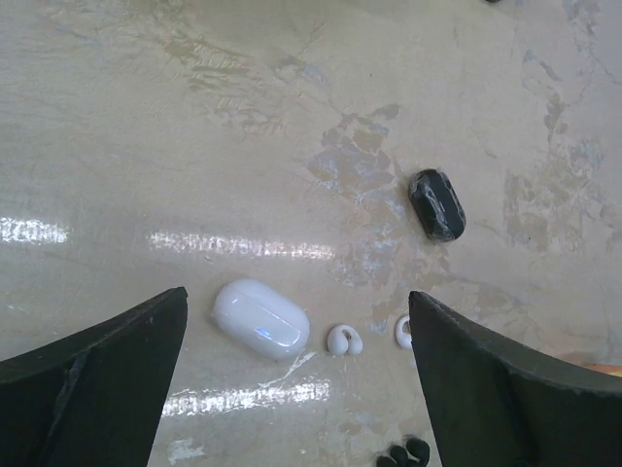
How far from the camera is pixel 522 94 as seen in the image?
17.09 inches

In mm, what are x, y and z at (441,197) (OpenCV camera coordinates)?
(106, -33, 321)

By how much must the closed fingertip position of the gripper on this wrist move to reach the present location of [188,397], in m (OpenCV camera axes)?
(-0.072, 0.076, 0.086)

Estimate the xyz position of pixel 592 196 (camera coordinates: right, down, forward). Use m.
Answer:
(0.346, -0.051, 0.471)

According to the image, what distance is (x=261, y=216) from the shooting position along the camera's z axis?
27.3 cm

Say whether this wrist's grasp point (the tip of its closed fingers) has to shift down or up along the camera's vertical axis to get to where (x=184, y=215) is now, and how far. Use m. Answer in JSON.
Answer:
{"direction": "up", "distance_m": 0.038}

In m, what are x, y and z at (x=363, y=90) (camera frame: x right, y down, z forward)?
(0.041, -0.127, 0.331)

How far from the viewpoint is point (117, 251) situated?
22.9cm

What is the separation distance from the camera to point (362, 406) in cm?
28.8

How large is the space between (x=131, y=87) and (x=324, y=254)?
0.573 feet

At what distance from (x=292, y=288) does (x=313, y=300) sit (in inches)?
0.75

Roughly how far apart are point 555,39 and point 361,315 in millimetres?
458

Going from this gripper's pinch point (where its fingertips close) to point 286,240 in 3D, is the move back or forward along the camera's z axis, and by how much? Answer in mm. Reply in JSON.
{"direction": "forward", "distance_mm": 131}

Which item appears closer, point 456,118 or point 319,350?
point 319,350

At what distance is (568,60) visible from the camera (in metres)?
0.490

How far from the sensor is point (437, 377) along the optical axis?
11.2 centimetres

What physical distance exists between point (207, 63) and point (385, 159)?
0.529ft

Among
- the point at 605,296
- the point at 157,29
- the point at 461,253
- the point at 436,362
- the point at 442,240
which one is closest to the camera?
the point at 436,362

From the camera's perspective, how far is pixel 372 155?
12.81 inches

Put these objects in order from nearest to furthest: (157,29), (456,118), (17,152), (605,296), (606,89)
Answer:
(17,152), (157,29), (456,118), (605,296), (606,89)

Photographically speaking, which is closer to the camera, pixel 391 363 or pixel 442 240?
pixel 391 363

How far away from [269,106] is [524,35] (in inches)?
14.22

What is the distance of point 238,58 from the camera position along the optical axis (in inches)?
11.10

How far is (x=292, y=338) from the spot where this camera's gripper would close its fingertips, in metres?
0.107

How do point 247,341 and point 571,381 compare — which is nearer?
point 571,381

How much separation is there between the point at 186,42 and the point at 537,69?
0.414m

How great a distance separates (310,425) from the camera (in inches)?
10.53
